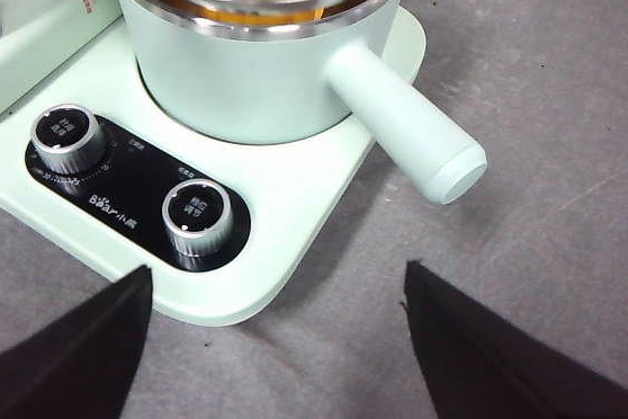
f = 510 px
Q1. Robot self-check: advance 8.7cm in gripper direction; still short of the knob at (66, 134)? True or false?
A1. True.

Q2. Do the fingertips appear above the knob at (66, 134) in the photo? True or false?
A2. False.

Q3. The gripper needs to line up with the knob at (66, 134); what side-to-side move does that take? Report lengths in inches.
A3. 4.3in left.

